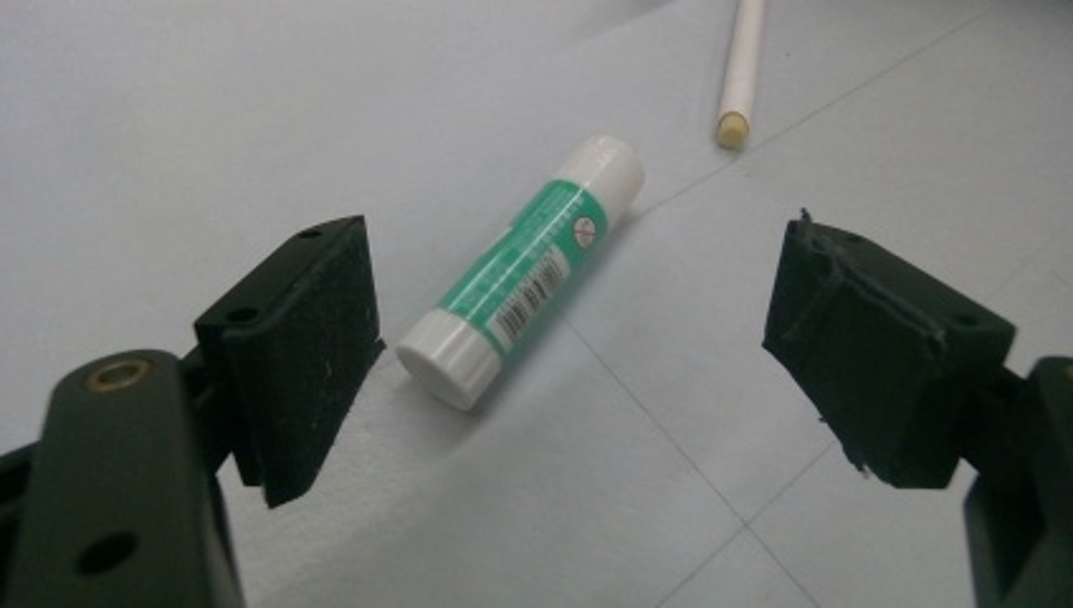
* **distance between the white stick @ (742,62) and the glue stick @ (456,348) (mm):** 179
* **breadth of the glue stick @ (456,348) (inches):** 0.9
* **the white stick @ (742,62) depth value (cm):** 22.8
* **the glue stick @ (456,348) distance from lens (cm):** 13.8
